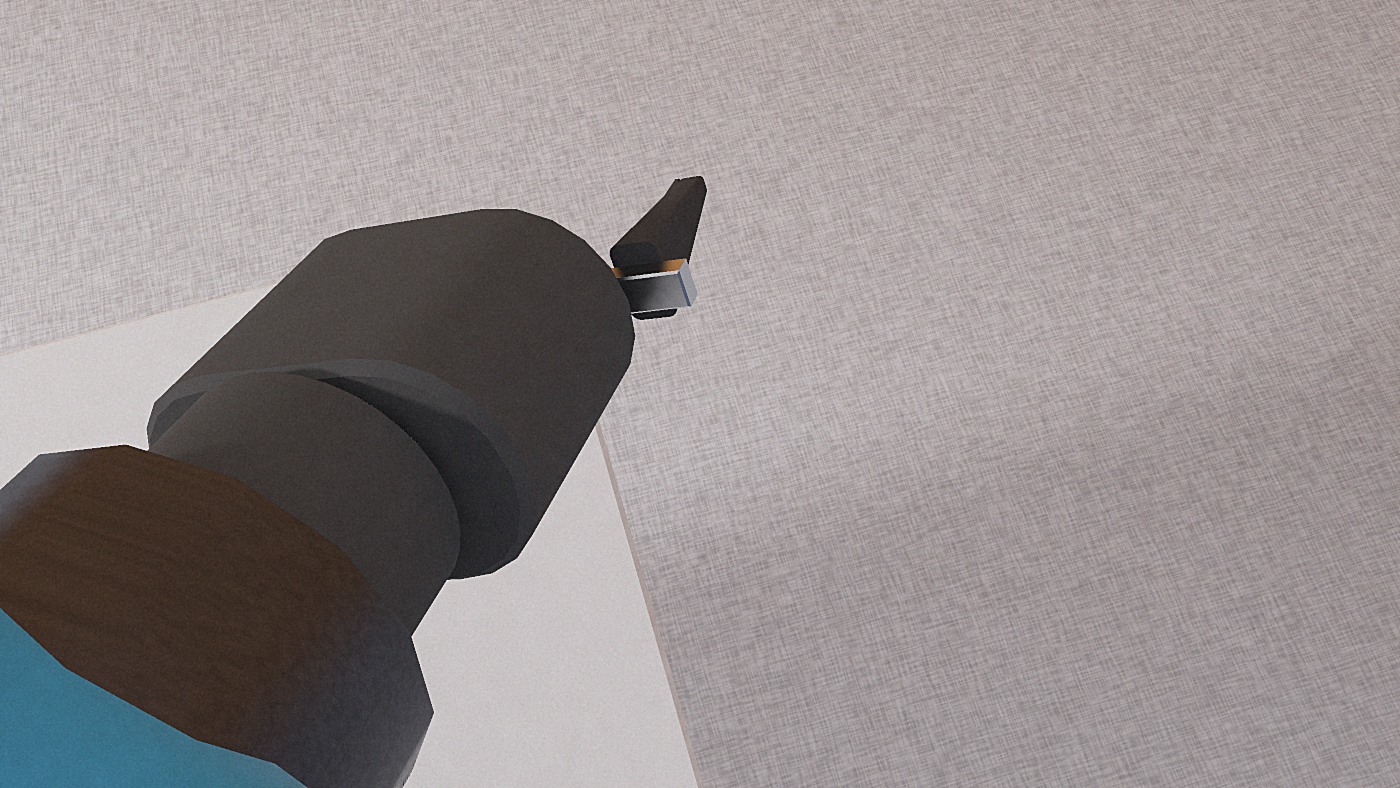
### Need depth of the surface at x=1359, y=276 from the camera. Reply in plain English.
About 128.3 cm from the camera.

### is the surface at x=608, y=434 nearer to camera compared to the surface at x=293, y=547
no

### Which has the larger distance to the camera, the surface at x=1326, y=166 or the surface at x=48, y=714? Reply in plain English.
The surface at x=1326, y=166 is more distant.

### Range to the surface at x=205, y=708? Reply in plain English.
The camera is 16.8 cm from the surface at x=205, y=708.

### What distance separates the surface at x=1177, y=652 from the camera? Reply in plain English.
I'd estimate 114.7 cm.

